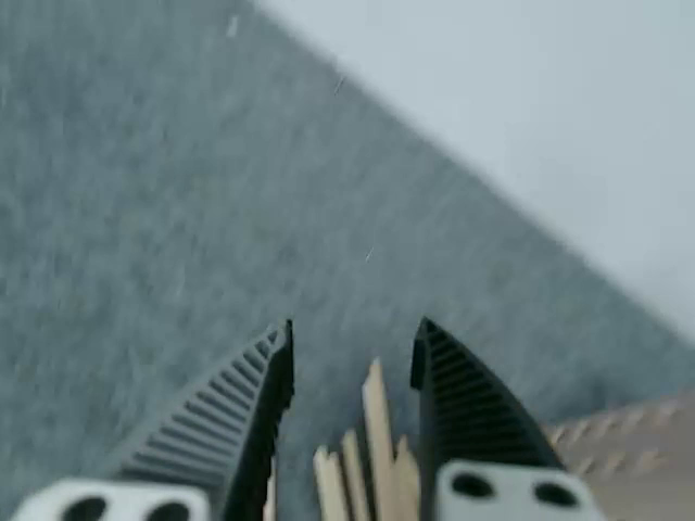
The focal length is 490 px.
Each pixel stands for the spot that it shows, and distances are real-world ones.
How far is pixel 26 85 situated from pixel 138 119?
0.234ft

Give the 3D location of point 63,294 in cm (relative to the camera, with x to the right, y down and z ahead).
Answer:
(-15.0, 1.7, 26.2)

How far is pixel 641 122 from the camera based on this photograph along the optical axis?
0.37 metres

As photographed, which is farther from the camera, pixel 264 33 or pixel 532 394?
pixel 264 33

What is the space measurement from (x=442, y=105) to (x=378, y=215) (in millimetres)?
144

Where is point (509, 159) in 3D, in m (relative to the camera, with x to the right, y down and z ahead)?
(0.145, -0.092, 0.436)

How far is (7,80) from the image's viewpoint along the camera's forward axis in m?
0.32

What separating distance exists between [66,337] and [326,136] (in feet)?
0.76

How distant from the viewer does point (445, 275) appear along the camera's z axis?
0.36 m

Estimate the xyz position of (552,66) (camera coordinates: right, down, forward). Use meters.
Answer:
(0.157, -0.149, 0.376)

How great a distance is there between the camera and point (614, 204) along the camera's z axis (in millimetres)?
416

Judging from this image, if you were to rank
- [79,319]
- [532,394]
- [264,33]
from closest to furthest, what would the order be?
1. [79,319]
2. [532,394]
3. [264,33]

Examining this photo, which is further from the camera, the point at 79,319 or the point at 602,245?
the point at 602,245

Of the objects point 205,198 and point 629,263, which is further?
point 629,263

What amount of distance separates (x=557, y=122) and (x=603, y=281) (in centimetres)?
13.6

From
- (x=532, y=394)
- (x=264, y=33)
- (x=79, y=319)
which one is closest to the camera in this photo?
(x=79, y=319)

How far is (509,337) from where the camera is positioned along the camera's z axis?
34.8 cm

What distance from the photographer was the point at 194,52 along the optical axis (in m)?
0.39

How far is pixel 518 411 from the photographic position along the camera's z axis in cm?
9.2

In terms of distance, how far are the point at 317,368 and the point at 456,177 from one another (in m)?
0.21

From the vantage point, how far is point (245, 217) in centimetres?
32.5

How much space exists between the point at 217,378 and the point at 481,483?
0.06 m

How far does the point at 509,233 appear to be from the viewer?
399 mm
